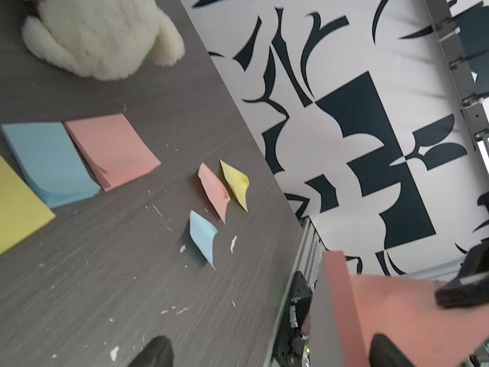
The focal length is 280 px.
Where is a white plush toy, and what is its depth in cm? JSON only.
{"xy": [103, 26], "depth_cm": 28.6}
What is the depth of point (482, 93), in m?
0.59
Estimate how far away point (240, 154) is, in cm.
61.0
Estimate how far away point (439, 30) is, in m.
0.56
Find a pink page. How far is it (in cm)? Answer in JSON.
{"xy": [120, 156], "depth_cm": 32.0}
